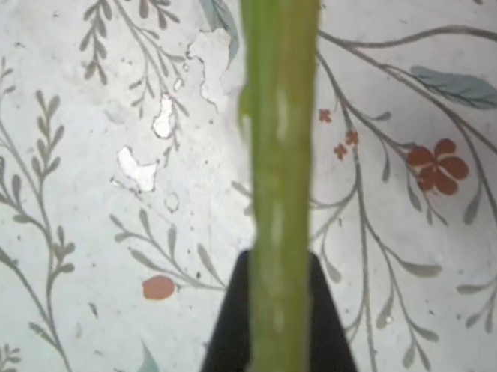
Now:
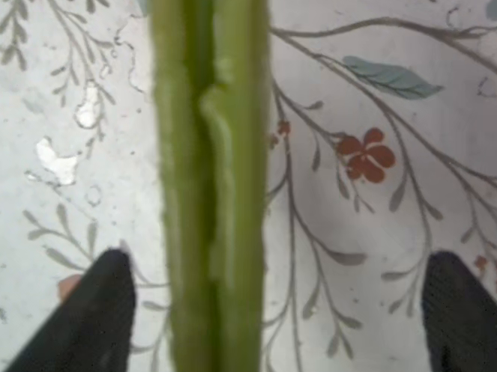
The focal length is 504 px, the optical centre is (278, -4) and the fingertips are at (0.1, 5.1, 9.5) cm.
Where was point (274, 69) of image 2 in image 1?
[340, 80]
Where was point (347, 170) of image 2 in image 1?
[418, 181]
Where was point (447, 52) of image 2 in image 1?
out of view
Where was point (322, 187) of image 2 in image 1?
[393, 198]
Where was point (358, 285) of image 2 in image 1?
[433, 297]
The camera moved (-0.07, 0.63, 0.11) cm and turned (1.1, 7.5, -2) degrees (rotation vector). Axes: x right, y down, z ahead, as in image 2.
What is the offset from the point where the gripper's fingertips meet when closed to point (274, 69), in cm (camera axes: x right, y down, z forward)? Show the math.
Same point in image 1: (340, 80)
Lens distortion: small
With the camera's turn undone = (340, 80) rotated by (-1.1, -7.5, 2) degrees = (271, 90)
Shift in y = 90 - 69 = 21 px
Pixels from centre = 90 - (-4) = 94 px
Depth = (focal length × move down - pixels from centre × move ahead) / shift = (504 × 0.63 - 94 × 0.11) / 21 = (317.52 - 10.34) / 21 = 307.18 / 21 = 14.6 cm
Right of the camera = (x - centre x) × depth / focal length = (274 - 278) × 14.6 / 504 = -0.1 cm
Down from the camera = (y - centre y) × depth / focal length = (69 - (-4)) × 14.6 / 504 = 2.1 cm
From the fingertips = (right, down, depth) - fingertips = (-0.1, 2.1, 14.6) - (0.1, 5.1, 9.5) = (-0.2, -3.0, 5.1) cm
Is that point where the fingertips would close? no
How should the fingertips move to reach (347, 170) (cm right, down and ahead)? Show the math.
Same point in image 1: (418, 181)
Lens distortion: small
With the camera's turn undone = (418, 181) rotated by (-1.1, -7.5, 2) degrees = (343, 191)
Shift in y = 191 - 170 = 21 px
Pixels from centre = 191 - (-4) = 195 px
Depth = (focal length × move down - pixels from centre × move ahead) / shift = (504 × 0.63 - 195 × 0.11) / 21 = (317.52 - 21.45) / 21 = 296.07 / 21 = 14.1 cm
Right of the camera ≈ 1.9 cm
Down from the camera ≈ 4.5 cm
From the fingertips = (right, down, depth) - fingertips = (1.9, 4.5, 14.1) - (0.1, 5.1, 9.5) = (1.8, -0.6, 4.6) cm
Is that point where the fingertips would close? no
